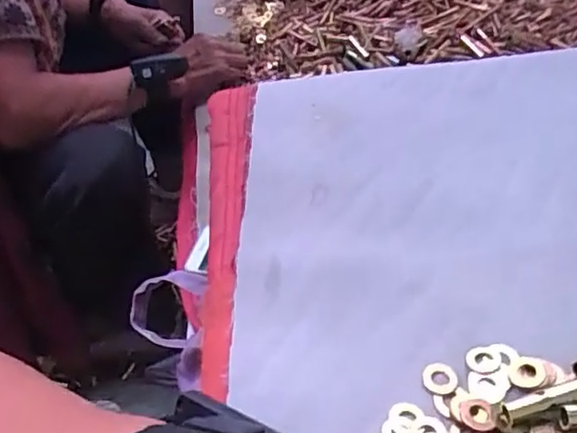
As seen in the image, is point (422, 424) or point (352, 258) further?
point (352, 258)

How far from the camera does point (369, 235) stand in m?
0.352

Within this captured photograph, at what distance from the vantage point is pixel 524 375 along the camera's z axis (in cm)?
28.7

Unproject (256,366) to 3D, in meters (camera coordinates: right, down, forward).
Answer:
(-0.015, 0.072, 0.303)

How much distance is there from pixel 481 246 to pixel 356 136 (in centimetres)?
11.9

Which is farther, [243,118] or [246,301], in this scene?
[243,118]

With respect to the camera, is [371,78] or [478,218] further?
[371,78]

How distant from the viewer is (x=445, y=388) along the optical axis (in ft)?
0.941

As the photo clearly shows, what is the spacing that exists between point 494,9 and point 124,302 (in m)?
0.616

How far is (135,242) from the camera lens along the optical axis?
29.10 inches

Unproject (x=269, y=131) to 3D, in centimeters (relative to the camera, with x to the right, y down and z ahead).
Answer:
(-1.3, -5.8, 41.7)

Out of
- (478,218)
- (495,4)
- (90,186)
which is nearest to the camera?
(478,218)

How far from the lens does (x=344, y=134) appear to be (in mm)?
413

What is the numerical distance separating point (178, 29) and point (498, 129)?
0.658 m

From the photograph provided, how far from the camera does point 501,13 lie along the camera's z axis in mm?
804

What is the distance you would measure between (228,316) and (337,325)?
0.059 metres

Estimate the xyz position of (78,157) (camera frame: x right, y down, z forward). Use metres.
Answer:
(-0.243, -0.069, 0.726)

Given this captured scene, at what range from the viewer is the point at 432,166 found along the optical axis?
0.387 meters

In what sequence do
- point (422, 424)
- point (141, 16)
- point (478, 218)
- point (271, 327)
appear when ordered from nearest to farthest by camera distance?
point (422, 424) → point (271, 327) → point (478, 218) → point (141, 16)

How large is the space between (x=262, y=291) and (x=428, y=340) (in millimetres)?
90

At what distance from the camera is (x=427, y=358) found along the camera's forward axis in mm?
298

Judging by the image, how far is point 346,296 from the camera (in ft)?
1.066

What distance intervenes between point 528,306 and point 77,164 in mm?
561
